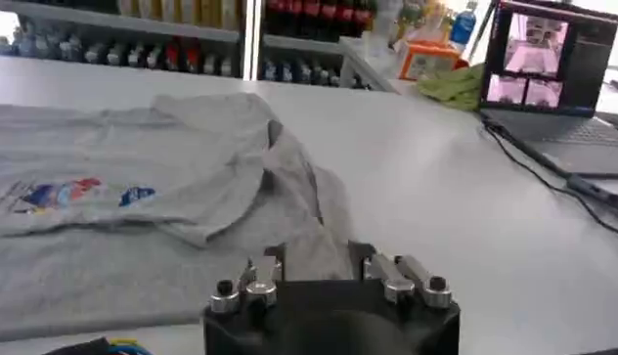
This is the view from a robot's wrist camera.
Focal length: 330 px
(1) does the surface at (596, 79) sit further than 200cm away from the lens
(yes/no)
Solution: No
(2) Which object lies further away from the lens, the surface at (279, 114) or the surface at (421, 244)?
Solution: surface at (279, 114)
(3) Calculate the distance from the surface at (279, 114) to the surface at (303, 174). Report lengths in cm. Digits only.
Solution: 19.6
